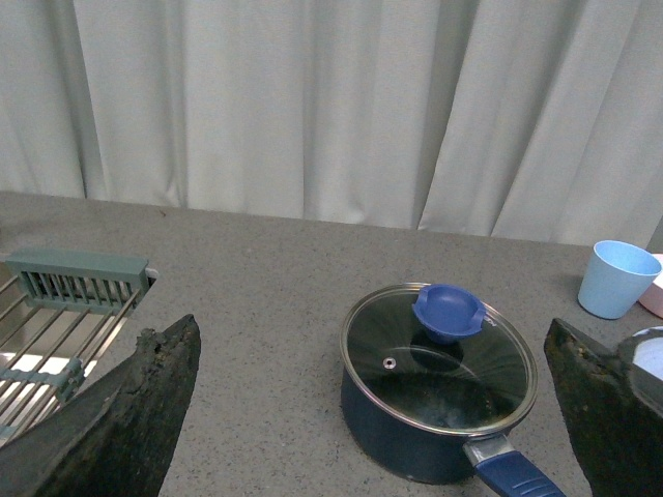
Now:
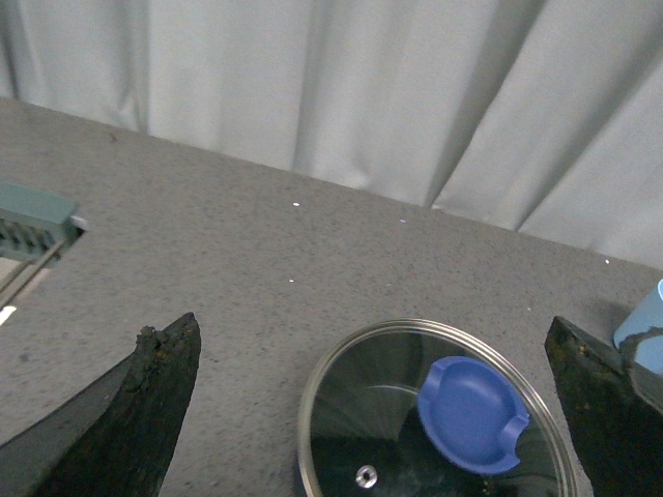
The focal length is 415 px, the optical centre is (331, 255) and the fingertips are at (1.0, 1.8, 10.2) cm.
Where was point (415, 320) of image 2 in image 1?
[410, 284]
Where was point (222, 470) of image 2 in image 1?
[289, 412]
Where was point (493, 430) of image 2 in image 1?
[465, 319]
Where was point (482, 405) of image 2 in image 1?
[456, 308]
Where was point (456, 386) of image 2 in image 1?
[438, 301]
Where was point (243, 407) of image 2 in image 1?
[297, 373]
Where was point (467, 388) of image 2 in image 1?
[445, 301]
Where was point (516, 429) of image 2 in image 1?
[479, 316]
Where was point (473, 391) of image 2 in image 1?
[449, 302]
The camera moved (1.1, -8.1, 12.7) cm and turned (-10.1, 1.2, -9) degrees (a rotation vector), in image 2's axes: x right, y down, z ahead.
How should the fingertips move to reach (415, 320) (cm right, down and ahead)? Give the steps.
Same point in image 1: (410, 284)
Lens distortion: small
With the camera's turn undone = (410, 284) rotated by (10.1, -1.2, 9) degrees = (401, 222)
Shift in y = 222 − 320 = -98 px
Pixels from centre = 222 − 255 = -33 px
Depth = (focal length × move down − pixels from centre × move ahead) ÷ shift = (415 × (-8.1) − (-33) × 12.7) ÷ (-98) = (-3361.5 − (-419.1)) ÷ (-98) = -2942.4 ÷ (-98) = 30.0 cm
Right of the camera = (x − centre x) × depth ÷ focal length = (415 − 331) × 30.0 ÷ 415 = 6.1 cm
Down from the camera = (y − centre y) × depth ÷ focal length = (320 − 255) × 30.0 ÷ 415 = 4.7 cm
From the fingertips = (right, down, depth) − fingertips = (6.1, 4.7, 30.0) − (1.0, 1.8, 10.2) = (5.1, 2.9, 19.8) cm
Between the fingers? no
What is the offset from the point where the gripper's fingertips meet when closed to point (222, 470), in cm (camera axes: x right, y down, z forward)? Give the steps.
Same point in image 1: (289, 412)
Lens distortion: small
With the camera's turn undone = (289, 412) rotated by (10.1, -1.2, 9) degrees = (265, 325)
Shift in y = 325 − 470 = -145 px
Pixels from centre = 325 − 255 = 70 px
Depth = (focal length × move down − pixels from centre × move ahead) ÷ shift = (415 × (-8.1) − 70 × 12.7) ÷ (-145) = (-3361.5 − 889) ÷ (-145) = -4250.5 ÷ (-145) = 29.3 cm
Right of the camera ≈ -7.8 cm
Down from the camera ≈ 15.4 cm
From the fingertips = (right, down, depth) − fingertips = (-7.8, 15.4, 29.3) − (1.0, 1.8, 10.2) = (-8.8, 13.6, 19.1) cm
Between the fingers? no
